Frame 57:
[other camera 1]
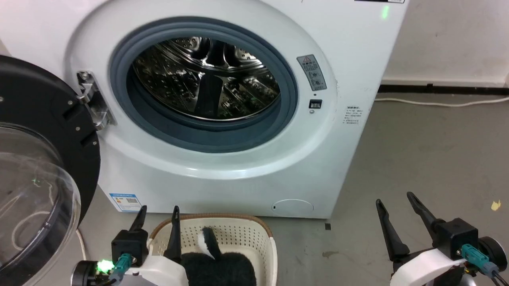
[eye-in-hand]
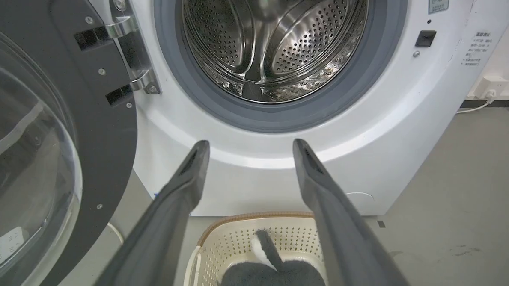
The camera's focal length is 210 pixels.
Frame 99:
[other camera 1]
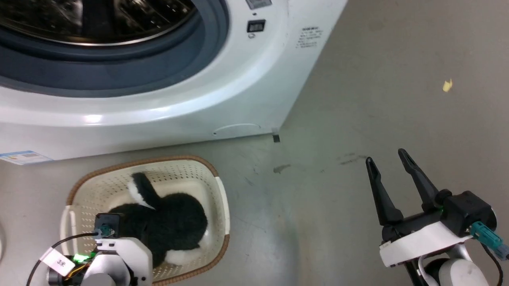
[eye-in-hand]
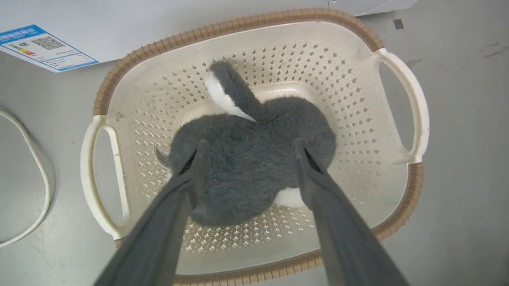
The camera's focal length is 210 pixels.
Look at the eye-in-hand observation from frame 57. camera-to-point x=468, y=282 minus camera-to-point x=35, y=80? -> 258 mm
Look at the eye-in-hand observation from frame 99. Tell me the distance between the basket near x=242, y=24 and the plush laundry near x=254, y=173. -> 159 mm
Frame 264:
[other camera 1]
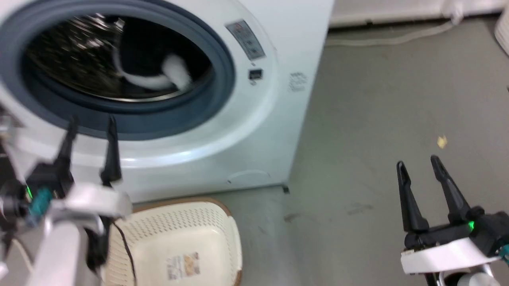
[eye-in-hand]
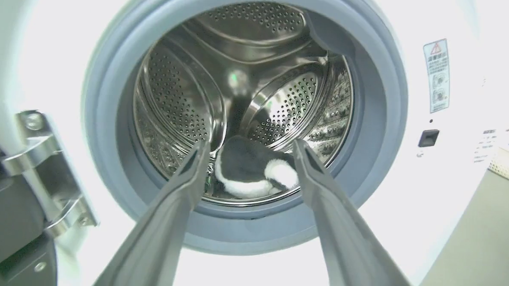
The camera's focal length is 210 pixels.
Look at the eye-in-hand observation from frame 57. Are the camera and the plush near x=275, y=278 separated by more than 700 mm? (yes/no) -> no
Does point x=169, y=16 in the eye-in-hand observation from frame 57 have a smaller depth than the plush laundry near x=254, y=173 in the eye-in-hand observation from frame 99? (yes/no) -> no
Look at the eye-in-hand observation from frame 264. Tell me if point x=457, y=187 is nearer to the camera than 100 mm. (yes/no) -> no
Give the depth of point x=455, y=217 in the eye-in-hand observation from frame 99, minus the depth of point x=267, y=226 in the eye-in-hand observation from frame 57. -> -130 mm
